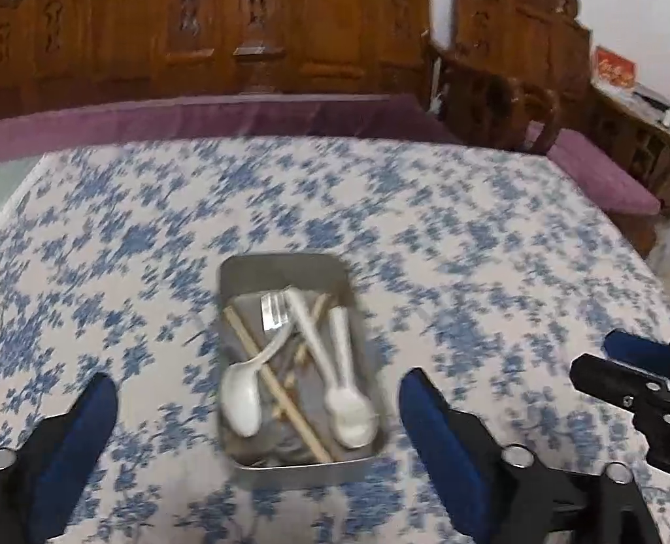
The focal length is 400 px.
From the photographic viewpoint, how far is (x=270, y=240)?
0.481 meters

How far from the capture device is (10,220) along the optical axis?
44.5 cm

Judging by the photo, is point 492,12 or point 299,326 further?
point 492,12

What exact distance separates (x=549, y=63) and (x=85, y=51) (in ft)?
5.736

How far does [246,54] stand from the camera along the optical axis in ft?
3.738

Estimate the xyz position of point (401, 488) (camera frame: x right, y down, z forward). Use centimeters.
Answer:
(5.9, 16.8, 28.1)

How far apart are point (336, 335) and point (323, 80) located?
43.13 inches

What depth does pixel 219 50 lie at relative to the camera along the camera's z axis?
3.658ft

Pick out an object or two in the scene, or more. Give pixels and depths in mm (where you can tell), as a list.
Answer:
- blue-flowered white cloth [457, 242]: 527 mm
- clear plastic fork [275, 311]
- rectangular grey metal tray [238, 275]: 385 mm

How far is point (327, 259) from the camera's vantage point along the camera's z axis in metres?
0.393

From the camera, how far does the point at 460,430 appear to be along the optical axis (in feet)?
0.291

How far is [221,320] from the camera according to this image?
14.23 inches

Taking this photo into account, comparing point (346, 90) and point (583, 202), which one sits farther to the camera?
point (346, 90)

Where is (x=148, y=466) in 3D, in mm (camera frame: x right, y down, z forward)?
(-137, 153, 260)

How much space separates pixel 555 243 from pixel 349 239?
1.121 ft

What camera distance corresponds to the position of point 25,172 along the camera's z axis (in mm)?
546

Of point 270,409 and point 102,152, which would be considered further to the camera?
point 102,152

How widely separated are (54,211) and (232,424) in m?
0.427
